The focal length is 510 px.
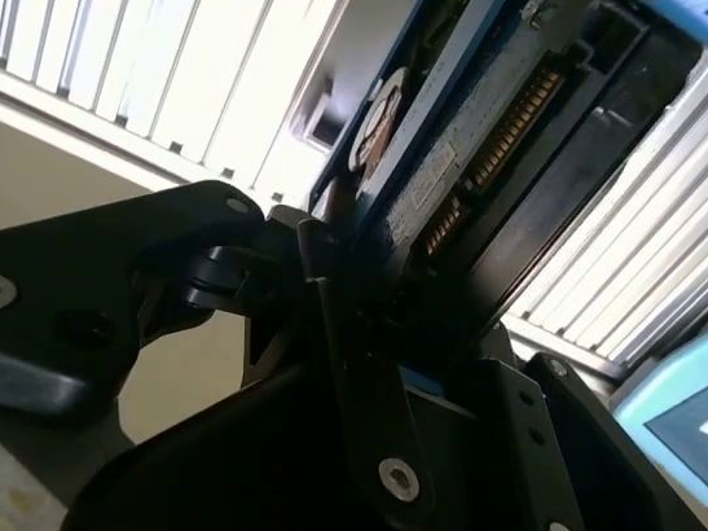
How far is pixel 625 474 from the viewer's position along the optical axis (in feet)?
0.310

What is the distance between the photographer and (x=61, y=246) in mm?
79

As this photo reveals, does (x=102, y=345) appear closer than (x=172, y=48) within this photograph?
Yes

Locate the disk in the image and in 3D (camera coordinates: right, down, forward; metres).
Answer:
(469,140), at (0.024, -0.026, 0.106)

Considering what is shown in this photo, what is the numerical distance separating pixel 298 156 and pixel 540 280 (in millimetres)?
225

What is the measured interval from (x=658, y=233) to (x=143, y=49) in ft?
1.336

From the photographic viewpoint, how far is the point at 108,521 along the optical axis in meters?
0.055

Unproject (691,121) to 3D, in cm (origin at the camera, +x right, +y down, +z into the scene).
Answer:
(24.1, -10.3, 35.5)

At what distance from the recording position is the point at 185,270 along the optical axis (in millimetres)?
101

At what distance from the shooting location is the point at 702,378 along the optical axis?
43.4 cm

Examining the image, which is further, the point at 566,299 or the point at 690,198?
the point at 566,299

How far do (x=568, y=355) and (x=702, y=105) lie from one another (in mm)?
236

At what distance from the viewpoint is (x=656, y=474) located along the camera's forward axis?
0.097 m

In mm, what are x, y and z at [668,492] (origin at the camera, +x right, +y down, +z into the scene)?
(58, 42, 93)

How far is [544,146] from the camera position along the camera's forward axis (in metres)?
0.094

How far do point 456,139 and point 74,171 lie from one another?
14.32 inches

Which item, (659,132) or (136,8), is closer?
(136,8)

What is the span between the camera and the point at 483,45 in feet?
0.375
